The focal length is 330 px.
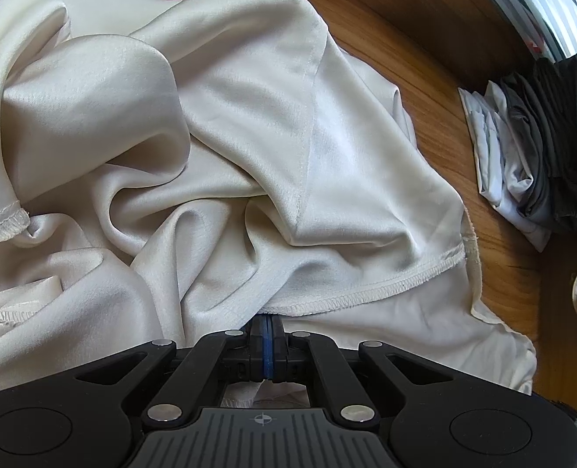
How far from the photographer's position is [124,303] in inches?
4.04

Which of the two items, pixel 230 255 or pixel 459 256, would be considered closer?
pixel 230 255

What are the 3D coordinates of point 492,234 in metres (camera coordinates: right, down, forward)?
(0.267, 0.000, 0.368)

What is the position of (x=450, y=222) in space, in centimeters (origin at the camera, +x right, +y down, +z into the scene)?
(11.6, -0.8, 21.4)

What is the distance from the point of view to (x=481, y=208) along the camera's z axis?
1.180ft

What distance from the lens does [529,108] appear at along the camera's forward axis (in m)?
0.35

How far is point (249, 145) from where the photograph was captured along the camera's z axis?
0.477 ft

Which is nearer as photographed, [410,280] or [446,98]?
[410,280]

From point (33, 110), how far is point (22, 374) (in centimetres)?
9.0

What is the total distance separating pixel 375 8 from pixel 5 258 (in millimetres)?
432

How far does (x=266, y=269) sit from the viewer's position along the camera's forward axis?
14.7 centimetres

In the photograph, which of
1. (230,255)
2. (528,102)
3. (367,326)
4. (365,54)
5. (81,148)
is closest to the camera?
(81,148)

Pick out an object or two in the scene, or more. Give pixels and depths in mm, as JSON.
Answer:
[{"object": "cream garment", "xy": [188, 144], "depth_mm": 130}, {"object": "wooden table", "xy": [433, 79], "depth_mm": 368}]

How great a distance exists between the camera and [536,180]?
1.049 feet

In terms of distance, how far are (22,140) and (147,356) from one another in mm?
84

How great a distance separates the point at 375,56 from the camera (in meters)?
0.30

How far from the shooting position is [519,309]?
1.314 ft

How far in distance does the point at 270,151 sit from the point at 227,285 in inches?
2.53
